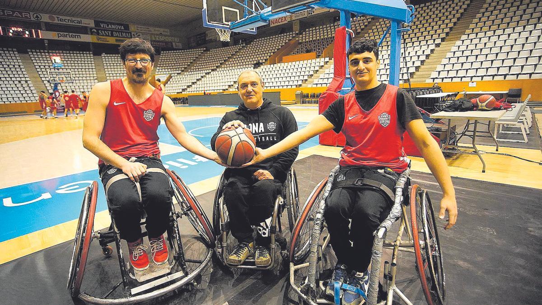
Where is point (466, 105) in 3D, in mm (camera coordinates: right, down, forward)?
(3096, -750, 4414)

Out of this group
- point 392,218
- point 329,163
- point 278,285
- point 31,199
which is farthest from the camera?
point 329,163

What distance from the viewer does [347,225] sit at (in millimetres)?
1555

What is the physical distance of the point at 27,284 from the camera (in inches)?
74.0

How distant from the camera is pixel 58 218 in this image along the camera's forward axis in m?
2.87

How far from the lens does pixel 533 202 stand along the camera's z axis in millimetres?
2797

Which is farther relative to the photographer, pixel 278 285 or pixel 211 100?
pixel 211 100

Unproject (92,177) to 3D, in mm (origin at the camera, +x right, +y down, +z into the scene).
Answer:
(-2680, 380, 4199)

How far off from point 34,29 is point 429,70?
970 inches

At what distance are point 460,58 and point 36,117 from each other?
2068 cm

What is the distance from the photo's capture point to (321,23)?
67.6 feet

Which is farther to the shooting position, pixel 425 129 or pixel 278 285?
pixel 278 285

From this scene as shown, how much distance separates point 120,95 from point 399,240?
6.52ft

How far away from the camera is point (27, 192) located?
3611 millimetres

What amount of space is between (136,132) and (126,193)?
52 centimetres

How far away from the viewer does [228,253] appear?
83.4 inches

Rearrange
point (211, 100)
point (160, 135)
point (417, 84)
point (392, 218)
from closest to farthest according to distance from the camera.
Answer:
point (392, 218), point (160, 135), point (417, 84), point (211, 100)

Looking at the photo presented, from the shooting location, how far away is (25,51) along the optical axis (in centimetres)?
2006

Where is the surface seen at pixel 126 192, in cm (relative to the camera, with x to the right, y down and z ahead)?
(-88, 24, 170)

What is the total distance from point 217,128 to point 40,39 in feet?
68.1

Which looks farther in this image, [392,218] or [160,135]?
[160,135]

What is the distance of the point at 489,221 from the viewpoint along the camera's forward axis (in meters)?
2.49

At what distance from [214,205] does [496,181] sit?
11.2 feet
